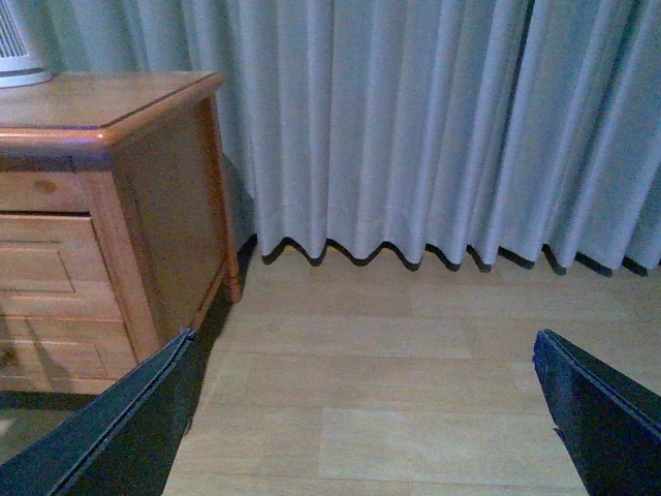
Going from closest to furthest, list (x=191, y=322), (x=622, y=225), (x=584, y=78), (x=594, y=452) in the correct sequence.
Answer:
(x=594, y=452)
(x=191, y=322)
(x=584, y=78)
(x=622, y=225)

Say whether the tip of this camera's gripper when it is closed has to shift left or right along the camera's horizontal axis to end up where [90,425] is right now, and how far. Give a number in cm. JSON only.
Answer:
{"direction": "left", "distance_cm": 4.8}

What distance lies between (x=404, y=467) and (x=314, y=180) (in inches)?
24.99

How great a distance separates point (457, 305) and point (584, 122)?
1.672ft

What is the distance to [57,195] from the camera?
1.438 feet

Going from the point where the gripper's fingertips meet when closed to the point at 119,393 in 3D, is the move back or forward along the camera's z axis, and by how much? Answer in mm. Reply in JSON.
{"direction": "back", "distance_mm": 25}

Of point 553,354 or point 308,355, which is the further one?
point 308,355

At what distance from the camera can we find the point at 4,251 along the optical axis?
477 millimetres

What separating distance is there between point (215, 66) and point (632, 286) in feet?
3.780

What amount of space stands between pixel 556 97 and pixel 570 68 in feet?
0.211

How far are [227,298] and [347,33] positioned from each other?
2.105 feet

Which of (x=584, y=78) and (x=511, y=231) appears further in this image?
(x=511, y=231)

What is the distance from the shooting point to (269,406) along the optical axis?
2.367 ft

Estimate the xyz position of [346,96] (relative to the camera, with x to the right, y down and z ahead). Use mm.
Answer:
(35, -347, 910)

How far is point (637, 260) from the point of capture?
112.9 centimetres

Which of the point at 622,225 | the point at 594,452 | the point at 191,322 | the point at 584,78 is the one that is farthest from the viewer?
the point at 622,225

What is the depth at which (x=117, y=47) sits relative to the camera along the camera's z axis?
0.825 m

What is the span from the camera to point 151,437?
0.078 meters

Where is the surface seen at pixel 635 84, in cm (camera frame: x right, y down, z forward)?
(65.7, -36.4, 87.8)

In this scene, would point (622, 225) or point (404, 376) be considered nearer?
point (404, 376)

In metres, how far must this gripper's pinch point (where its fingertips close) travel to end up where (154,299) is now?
0.489

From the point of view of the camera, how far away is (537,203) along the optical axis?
3.371 feet

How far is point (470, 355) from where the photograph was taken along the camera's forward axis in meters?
0.836

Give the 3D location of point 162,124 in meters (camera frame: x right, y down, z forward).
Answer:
(-0.217, -0.166, 0.528)

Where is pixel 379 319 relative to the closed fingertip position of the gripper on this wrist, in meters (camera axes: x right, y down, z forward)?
(0.102, 0.128, 0.826)

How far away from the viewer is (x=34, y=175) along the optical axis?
42.6 cm

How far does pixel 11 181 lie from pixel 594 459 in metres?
0.540
